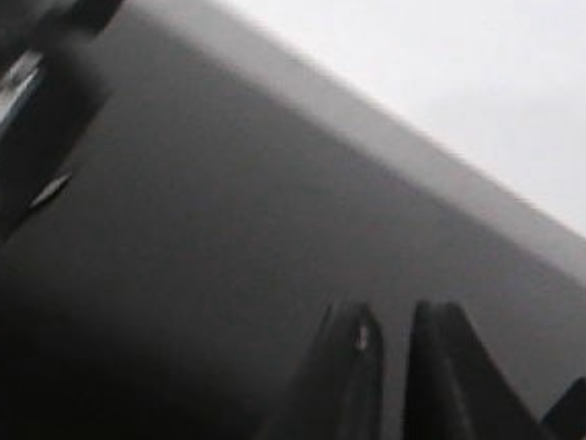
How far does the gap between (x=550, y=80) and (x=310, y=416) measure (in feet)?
1.832

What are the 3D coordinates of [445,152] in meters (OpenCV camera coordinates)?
(0.096, -0.042, 0.632)

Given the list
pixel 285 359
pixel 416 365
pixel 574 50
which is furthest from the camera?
pixel 574 50

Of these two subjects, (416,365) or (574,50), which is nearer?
(416,365)

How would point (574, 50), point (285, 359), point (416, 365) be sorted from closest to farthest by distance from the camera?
point (416, 365) < point (285, 359) < point (574, 50)

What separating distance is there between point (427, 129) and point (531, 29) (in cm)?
9.1

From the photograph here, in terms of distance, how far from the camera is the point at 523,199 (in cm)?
65.0

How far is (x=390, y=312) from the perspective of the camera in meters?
0.418

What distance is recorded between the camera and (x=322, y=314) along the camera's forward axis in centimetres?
38.5

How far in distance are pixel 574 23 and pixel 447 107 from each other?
0.094 m

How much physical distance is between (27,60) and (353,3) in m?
0.299

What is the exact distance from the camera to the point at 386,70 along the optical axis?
0.611 m

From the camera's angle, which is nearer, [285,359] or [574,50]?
[285,359]

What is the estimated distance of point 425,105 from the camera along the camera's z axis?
62.3cm

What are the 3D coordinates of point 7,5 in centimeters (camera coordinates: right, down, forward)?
(-9.3, -7.1, 33.7)

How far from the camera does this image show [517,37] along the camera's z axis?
0.599m

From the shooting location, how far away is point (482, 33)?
59.8 centimetres

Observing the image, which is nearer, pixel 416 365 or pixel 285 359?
pixel 416 365

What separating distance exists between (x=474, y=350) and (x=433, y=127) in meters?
0.542

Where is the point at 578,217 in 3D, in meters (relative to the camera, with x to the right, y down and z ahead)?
(0.190, 0.000, 0.665)

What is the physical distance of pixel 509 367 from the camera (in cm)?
44.3

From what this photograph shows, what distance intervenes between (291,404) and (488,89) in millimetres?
549

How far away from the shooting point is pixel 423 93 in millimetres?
619
